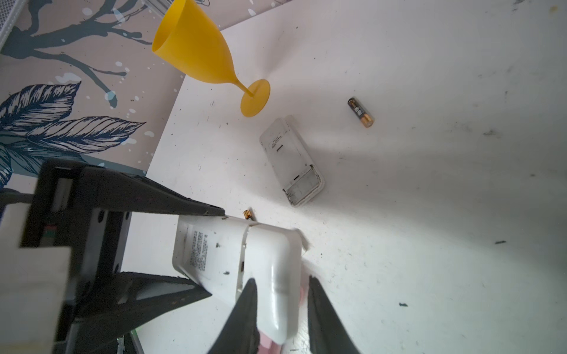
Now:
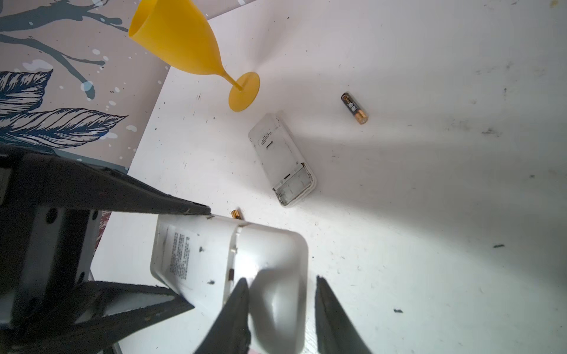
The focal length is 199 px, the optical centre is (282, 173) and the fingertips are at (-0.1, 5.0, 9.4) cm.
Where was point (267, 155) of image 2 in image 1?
[277, 157]
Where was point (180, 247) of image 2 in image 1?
[199, 244]
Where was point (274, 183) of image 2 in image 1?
[284, 184]
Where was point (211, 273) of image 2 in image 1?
[227, 265]
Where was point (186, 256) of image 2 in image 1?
[204, 251]
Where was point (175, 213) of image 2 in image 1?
[196, 214]
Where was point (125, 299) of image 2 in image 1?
[153, 287]
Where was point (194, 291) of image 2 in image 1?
[211, 280]
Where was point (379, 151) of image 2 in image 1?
[384, 153]
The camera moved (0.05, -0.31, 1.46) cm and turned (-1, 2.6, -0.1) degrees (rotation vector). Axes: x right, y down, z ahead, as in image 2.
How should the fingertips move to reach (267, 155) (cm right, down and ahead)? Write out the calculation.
Same point in image 1: (277, 157)
Lens distortion: small
With the camera's turn undone = (277, 157) rotated by (1, -2.6, 0.1) degrees = (268, 153)
Shift in y = 153 − 155 = -2 px, too small to triangulate
Depth by eye ≈ 27.1 cm
Right of the camera = (x − centre x) × depth ÷ focal length = (267 − 282) × 27.1 ÷ 199 = -2.0 cm
Down from the camera = (y − centre y) × depth ÷ focal length = (155 − 173) × 27.1 ÷ 199 = -2.5 cm
From the fingertips = (right, down, depth) − fingertips = (-2.0, -2.5, 27.1) − (-0.1, 5.0, 9.4) = (-1.9, -7.5, 17.7) cm
Between the fingers? no
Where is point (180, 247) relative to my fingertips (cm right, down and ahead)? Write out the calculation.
Same point in image 1: (199, 244)
Lens distortion: small
With the camera's turn undone = (199, 244) rotated by (1, -2.6, 0.1) degrees = (189, 241)
Shift in x = 189 − 180 = 9 px, too small to triangulate
Depth by eye ≈ 13.6 cm
Right of the camera ≈ -7.0 cm
Down from the camera ≈ 4.7 cm
From the fingertips = (right, down, depth) − fingertips = (-7.0, 4.7, 13.6) − (-0.1, 5.0, 9.4) = (-6.9, -0.3, 4.2) cm
Between the fingers? no
